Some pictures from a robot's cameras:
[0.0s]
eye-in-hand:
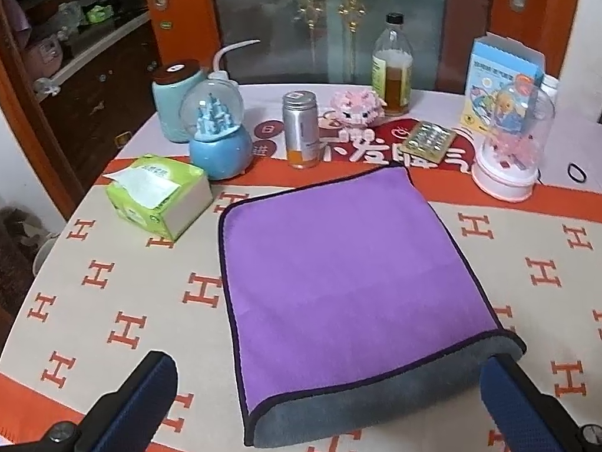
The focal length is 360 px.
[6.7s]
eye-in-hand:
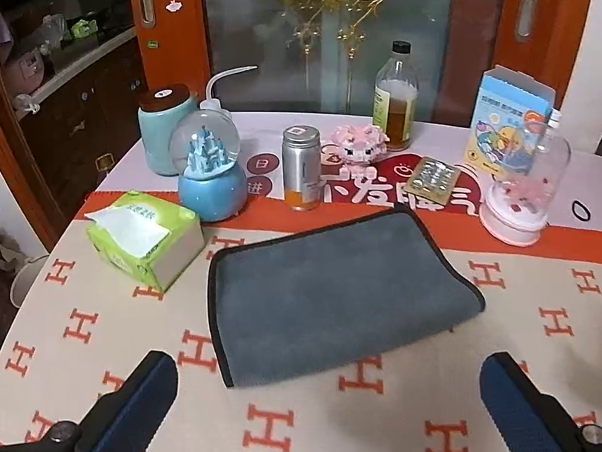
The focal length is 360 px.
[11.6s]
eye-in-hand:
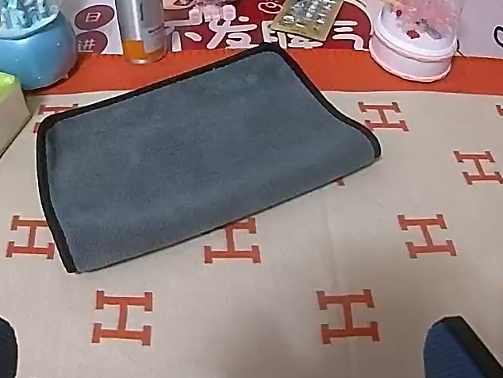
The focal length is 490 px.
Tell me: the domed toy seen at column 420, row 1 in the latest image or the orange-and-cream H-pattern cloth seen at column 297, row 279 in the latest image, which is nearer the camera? The orange-and-cream H-pattern cloth.
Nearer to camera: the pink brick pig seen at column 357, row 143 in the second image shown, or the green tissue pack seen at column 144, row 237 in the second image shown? The green tissue pack.
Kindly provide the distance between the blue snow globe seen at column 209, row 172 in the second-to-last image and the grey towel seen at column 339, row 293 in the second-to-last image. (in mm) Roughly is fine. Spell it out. Two hundred thirty-four millimetres.
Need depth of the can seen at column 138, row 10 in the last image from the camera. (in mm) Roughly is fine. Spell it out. Five hundred one millimetres.
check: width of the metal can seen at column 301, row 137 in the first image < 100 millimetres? Yes.
